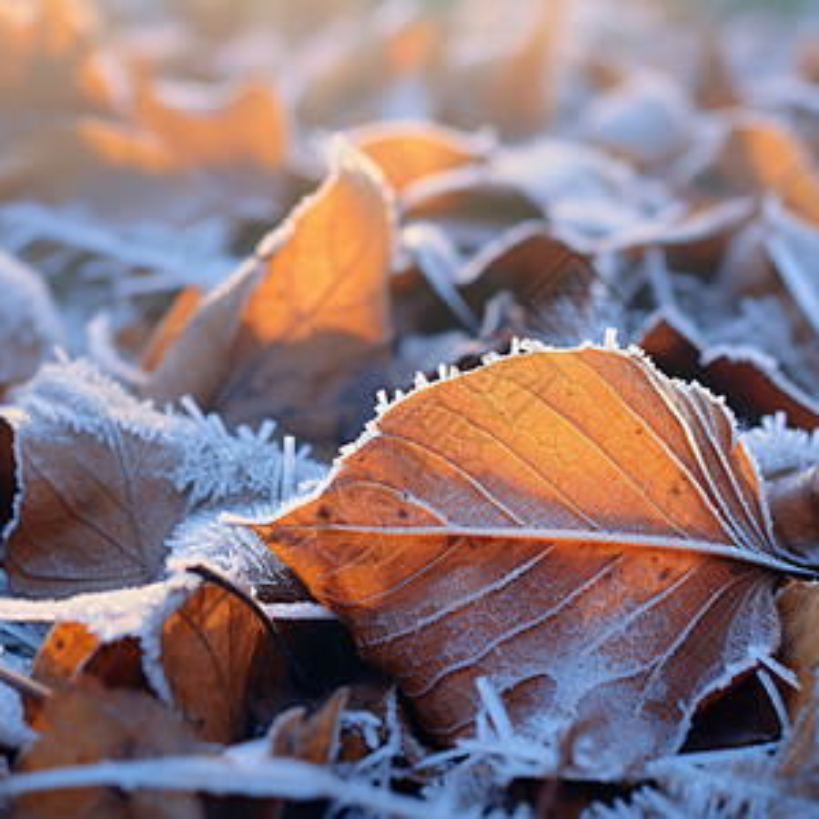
Measured in 3D, the distance from pixel 582,700 to the leaf stem located at 260,618 is 4.1 cm.
The leaf stem located at 260,618 lies at roughly 18.5 cm from the camera.
distance from pixel 375,683 to pixel 648,580 is roughly 3.7 cm
